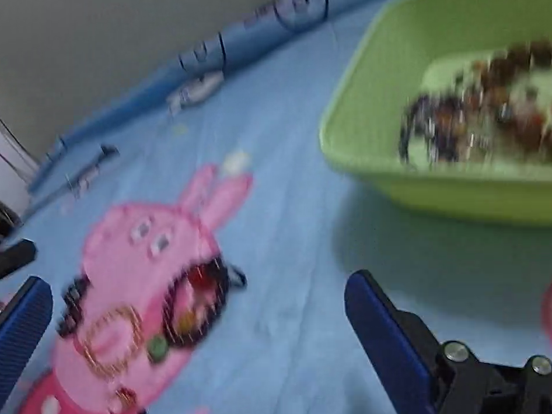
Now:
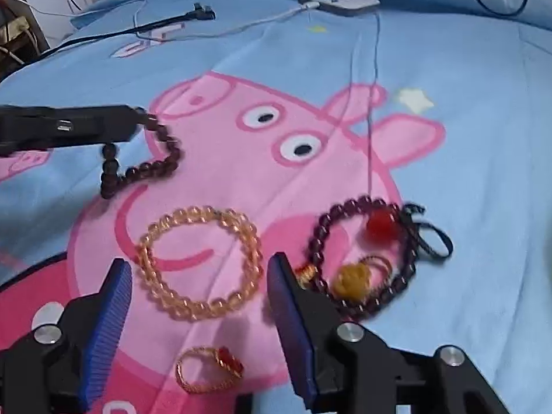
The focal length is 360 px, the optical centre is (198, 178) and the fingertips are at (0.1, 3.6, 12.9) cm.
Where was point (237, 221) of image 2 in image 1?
[128, 310]
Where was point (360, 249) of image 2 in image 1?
[193, 300]
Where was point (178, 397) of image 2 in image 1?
out of view
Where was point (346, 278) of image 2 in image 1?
[179, 323]
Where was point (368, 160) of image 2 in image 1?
[199, 231]
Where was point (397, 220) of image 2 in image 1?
[209, 271]
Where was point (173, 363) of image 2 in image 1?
[107, 405]
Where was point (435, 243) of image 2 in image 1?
[233, 277]
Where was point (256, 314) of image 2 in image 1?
[141, 362]
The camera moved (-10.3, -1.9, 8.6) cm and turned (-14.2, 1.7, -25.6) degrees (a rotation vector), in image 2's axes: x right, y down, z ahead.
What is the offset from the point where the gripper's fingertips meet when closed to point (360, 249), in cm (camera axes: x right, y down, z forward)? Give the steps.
Match in image 1: (193, 300)
Lens distortion: too large to triangulate
Estimated depth ≈ 14.7 cm
Right of the camera ≈ 7.2 cm
Down from the camera ≈ 3.2 cm
Offset = (right, down, depth) − fingertips = (7.2, 3.2, 14.7) − (0.1, 3.6, 12.9) = (7.1, -0.4, 1.8) cm
Between the fingers? no
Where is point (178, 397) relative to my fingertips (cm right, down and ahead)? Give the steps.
Match in image 1: out of view, so can't triangulate
Estimated depth ≈ 12.3 cm
Right of the camera ≈ -0.8 cm
Down from the camera ≈ 8.7 cm
Offset = (right, down, depth) − fingertips = (-0.8, 8.7, 12.3) − (0.1, 3.6, 12.9) = (-0.9, 5.1, -0.6) cm
Between the fingers? no
